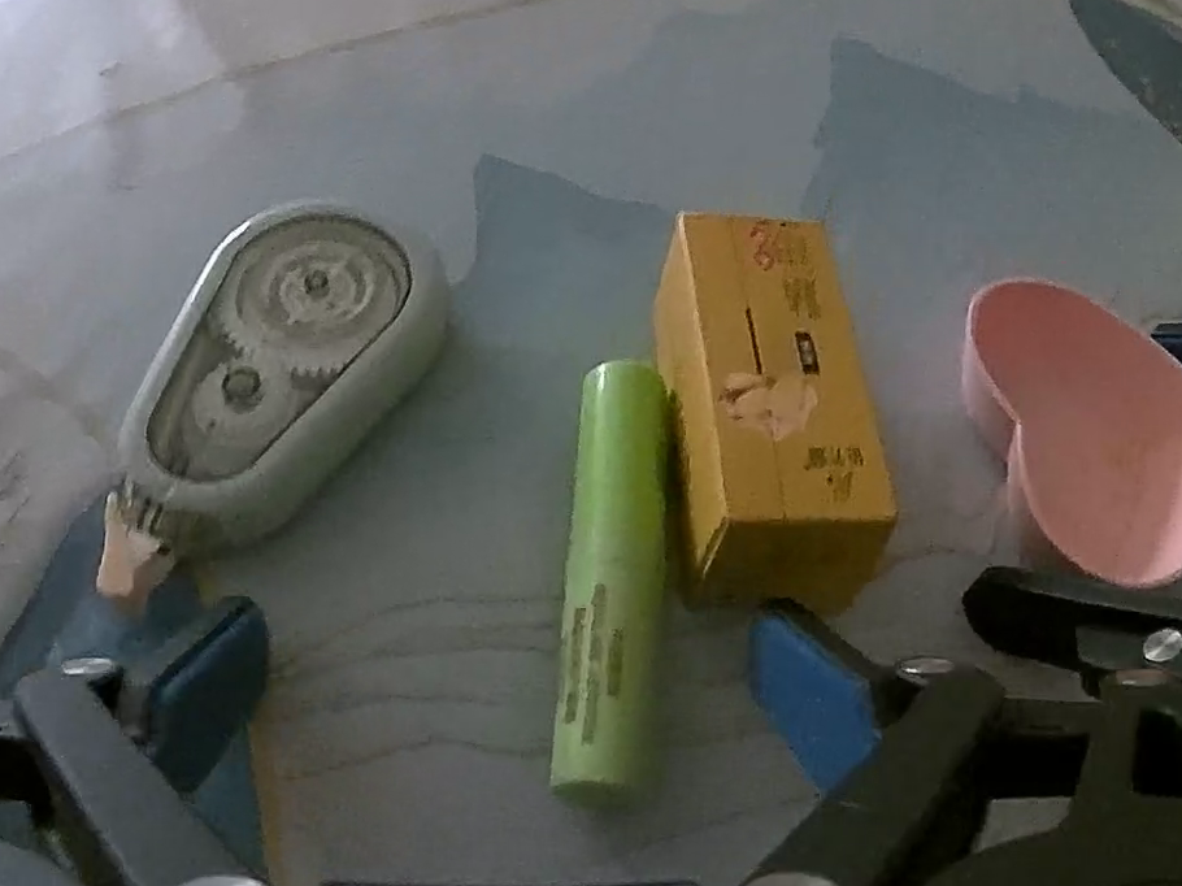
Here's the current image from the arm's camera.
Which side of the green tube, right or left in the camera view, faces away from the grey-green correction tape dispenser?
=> Right.
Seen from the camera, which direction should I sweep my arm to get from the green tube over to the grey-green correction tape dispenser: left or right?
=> Left.
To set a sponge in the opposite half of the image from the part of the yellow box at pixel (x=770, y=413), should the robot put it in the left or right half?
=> Left.
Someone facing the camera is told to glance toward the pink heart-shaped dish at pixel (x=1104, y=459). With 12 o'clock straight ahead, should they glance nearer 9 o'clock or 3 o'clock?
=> 9 o'clock.
